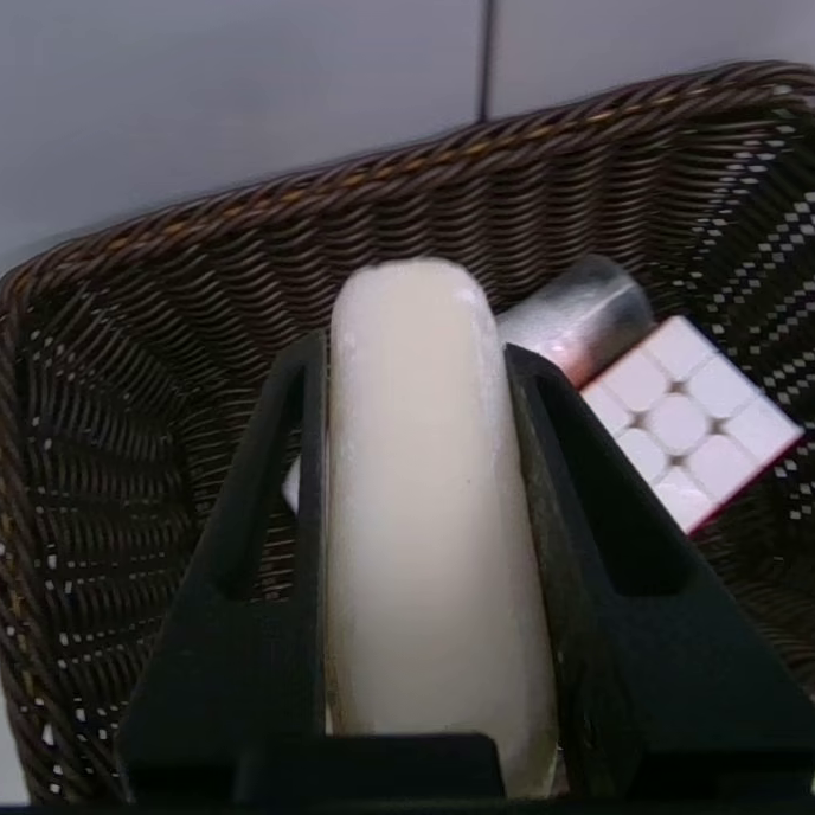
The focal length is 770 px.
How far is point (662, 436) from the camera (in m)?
0.254
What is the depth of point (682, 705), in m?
0.070
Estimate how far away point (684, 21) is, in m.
0.232
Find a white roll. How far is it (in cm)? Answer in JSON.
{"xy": [437, 647], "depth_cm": 8.9}
